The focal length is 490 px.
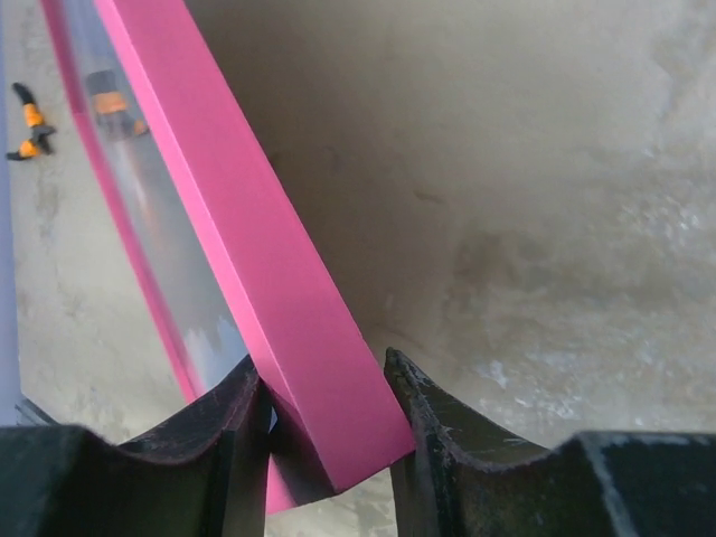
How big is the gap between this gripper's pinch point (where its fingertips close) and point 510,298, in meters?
0.12

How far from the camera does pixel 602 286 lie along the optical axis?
213 mm

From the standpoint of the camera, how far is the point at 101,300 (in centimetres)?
52.1

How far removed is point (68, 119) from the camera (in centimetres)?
53.9

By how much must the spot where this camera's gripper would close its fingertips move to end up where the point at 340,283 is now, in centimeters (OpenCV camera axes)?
(-0.4, -1.9, 15.6)

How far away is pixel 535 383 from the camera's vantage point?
23.4 cm

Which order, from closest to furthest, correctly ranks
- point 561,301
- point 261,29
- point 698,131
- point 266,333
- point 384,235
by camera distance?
point 266,333, point 698,131, point 561,301, point 384,235, point 261,29

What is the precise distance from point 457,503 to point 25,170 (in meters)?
0.76

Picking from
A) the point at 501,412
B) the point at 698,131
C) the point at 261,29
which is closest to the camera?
the point at 698,131

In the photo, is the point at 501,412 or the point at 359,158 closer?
the point at 501,412

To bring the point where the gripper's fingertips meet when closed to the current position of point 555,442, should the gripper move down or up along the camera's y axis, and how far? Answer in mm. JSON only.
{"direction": "down", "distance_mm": 54}

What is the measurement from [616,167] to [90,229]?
20.34 inches

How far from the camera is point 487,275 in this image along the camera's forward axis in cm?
24.5

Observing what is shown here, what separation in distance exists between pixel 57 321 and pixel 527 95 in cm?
62.0

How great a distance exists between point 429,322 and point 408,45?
0.15 m

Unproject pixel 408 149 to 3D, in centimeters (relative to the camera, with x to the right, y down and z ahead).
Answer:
(2.7, -6.5, 26.6)

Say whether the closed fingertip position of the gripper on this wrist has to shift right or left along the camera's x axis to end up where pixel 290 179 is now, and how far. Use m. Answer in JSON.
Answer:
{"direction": "left", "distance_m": 0.038}

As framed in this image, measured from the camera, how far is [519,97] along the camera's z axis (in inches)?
9.01

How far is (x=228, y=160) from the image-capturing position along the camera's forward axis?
0.12 metres

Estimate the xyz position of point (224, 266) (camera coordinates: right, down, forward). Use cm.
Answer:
(-3.3, 0.0, 11.7)

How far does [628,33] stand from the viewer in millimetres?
201

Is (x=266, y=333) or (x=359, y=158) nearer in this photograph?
(x=266, y=333)

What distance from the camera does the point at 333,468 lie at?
0.326 ft

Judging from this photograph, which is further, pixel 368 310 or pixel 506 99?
pixel 368 310

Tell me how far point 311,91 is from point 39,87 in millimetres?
476

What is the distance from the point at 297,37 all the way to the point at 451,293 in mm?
188

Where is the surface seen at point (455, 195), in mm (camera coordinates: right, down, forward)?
(50, -38, 252)
